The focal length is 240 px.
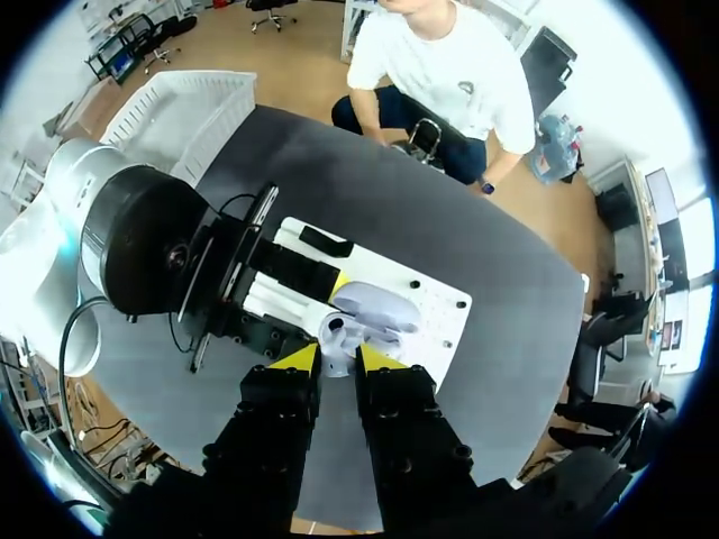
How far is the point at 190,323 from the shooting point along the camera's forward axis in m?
0.118

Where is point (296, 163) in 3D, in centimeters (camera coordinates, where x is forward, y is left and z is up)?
(34.7, 7.9, 15.5)

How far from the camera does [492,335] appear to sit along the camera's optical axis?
1.047 ft

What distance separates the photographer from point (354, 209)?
1.111 feet

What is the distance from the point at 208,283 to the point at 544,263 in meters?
0.532

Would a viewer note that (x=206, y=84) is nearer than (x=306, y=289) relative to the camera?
No

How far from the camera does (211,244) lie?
124mm

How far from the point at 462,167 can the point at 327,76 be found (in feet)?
4.285

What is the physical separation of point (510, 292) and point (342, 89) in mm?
1618

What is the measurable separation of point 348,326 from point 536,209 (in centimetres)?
184.7

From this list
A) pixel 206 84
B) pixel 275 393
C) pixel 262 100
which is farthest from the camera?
pixel 262 100

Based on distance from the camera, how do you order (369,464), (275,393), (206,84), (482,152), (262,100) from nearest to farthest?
(275,393), (369,464), (206,84), (482,152), (262,100)

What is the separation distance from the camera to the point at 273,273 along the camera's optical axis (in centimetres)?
13.7

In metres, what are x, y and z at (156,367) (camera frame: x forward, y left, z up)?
(0.264, 0.306, -0.171)

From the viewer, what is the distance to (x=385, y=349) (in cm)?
11.7

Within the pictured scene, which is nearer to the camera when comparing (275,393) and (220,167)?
(275,393)

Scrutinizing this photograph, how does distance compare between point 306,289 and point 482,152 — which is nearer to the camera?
point 306,289

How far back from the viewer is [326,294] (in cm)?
13.3

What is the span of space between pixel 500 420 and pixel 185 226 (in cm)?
50.8

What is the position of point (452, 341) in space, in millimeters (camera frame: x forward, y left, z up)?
(306, -152, -116)

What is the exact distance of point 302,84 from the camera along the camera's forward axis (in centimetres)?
130.8

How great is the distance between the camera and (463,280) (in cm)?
33.2

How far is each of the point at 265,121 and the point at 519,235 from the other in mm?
515
